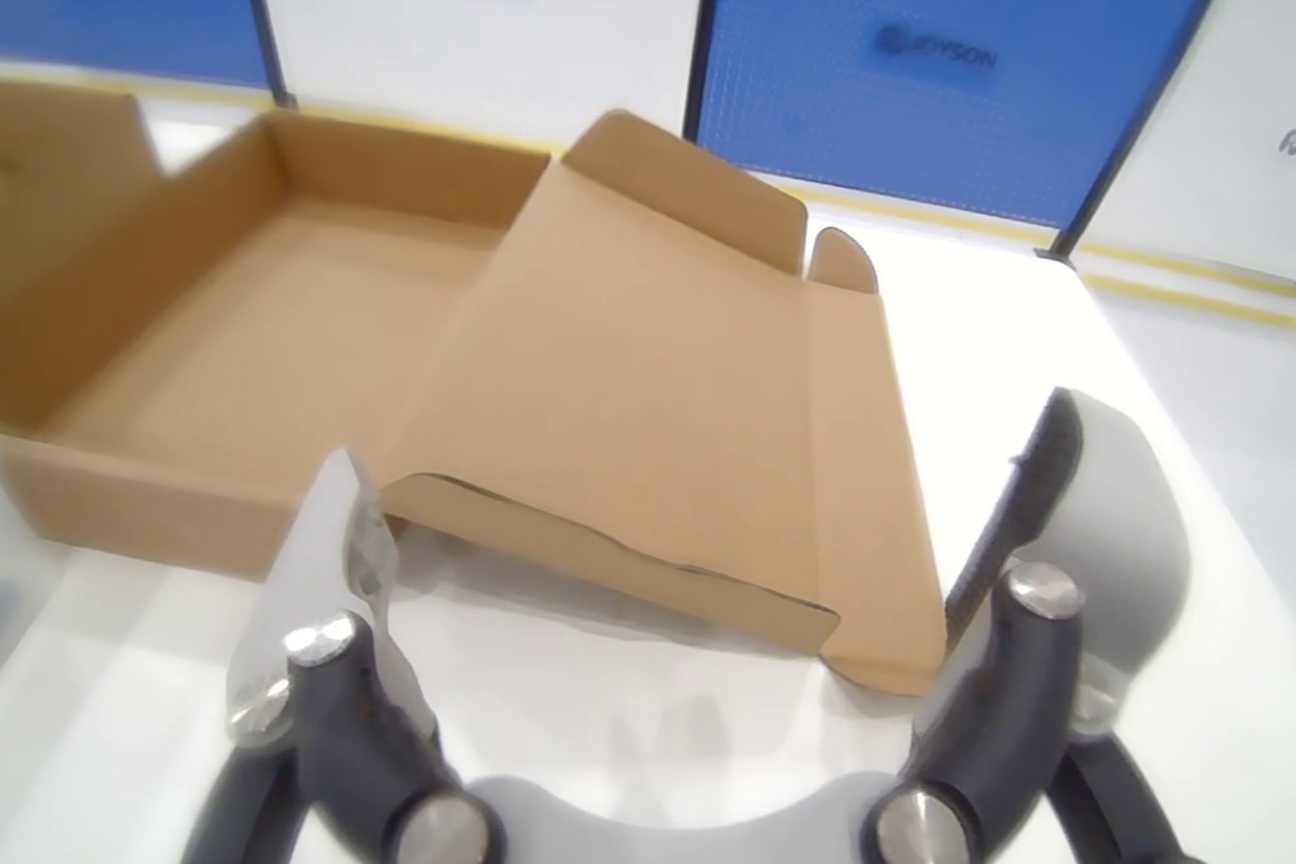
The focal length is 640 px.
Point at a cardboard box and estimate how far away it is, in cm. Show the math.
Position in the image: (589, 366)
Endpoints: (42, 275), (905, 427)
Apparent span = √((905 − 42)² + (427 − 275)²) = 876 px
True span ≈ 48.6 cm
Depth = focal length × true span ÷ apparent span = 640 × 48.6 ÷ 876 = 35.5 cm
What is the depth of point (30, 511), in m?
0.256
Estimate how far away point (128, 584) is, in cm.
26.6
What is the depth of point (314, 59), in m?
2.139
